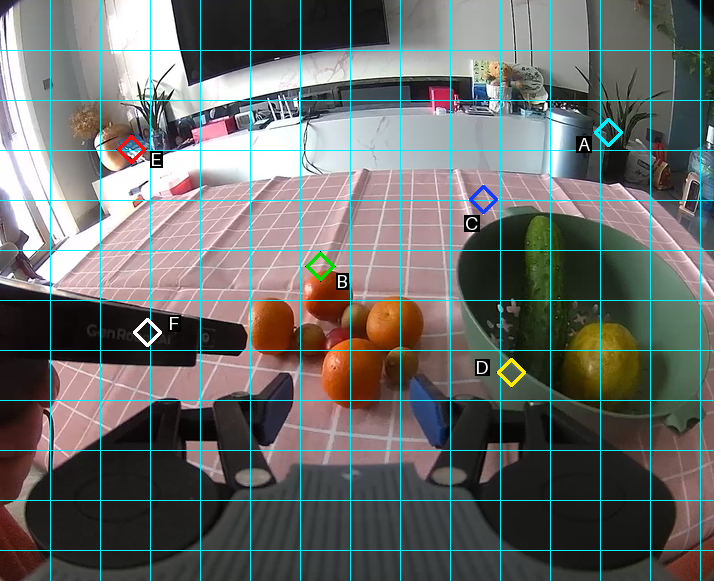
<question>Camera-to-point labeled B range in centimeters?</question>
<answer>35.7cm</answer>
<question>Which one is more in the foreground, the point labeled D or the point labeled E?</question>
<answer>The point labeled D</answer>
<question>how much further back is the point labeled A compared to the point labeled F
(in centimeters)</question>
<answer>122.8cm</answer>
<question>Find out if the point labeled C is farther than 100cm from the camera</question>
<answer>Nope</answer>
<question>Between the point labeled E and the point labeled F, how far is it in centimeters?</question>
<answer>239.1cm</answer>
